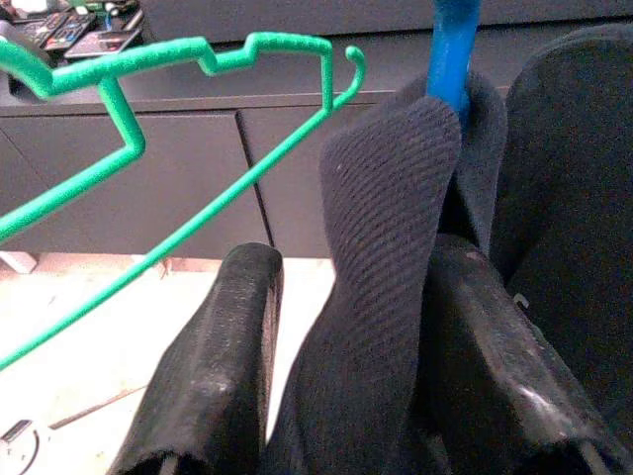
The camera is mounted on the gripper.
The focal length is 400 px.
Q1. Does the spot at pixel 193,371 or the spot at pixel 492,173 sit farther from the camera?
A1. the spot at pixel 492,173

Q2. Which is at less depth: the blue hook located at 451,55 or the spot at pixel 167,278?
A2. the blue hook located at 451,55

Q3. Figure out whether the spot at pixel 128,343 or the spot at pixel 428,230 is nearer the camera.
A3. the spot at pixel 428,230

Q4. What's the distance from my viewpoint to the spot at pixel 434,167? Measure in inches.
A4. 2.5 inches

Q5. Find out if the spot at pixel 483,184 is farther than 1 inch from the camera
A5. yes

Q6. Calculate the distance from the blue hook located at 451,55 to the spot at pixel 483,184. Measure in inches.
A6. 1.1 inches

Q7. Estimate, in the real 3D scene, the distance from the spot at pixel 428,230 to the spot at pixel 128,343. Measure in inches.
A7. 39.4 inches

